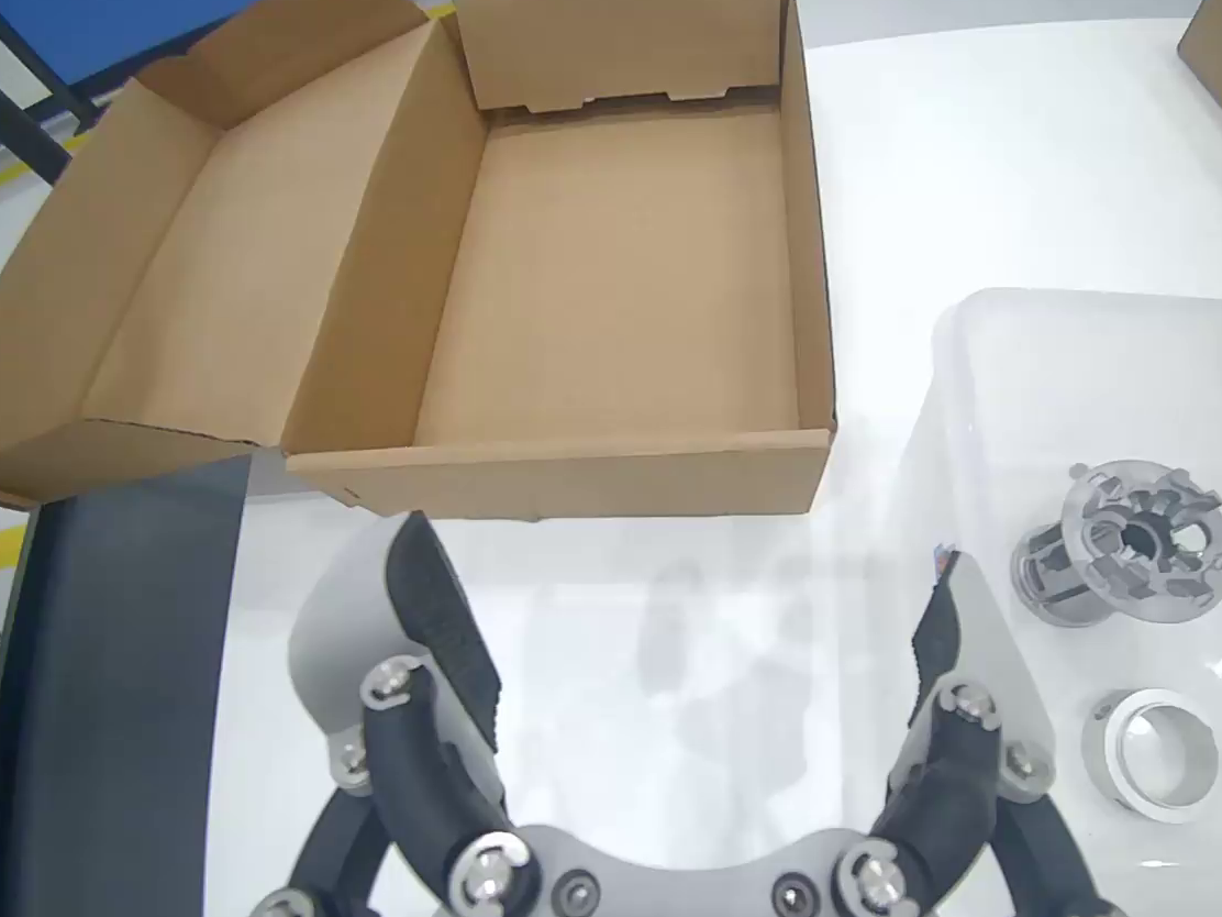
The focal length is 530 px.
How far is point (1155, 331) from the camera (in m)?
0.162
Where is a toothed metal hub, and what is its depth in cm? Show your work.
Location: (1140, 542)
Opposite edges: (1121, 461), (1128, 613)
Apparent size = √((1128 − 1121)² + (613 − 461)²) = 152 px
Physical size ≈ 5.0 cm
Distance = focal length × physical size ÷ apparent size = 530 × 5.0 ÷ 152 = 17.4 cm
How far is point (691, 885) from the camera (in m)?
0.062
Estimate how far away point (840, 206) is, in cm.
28.5
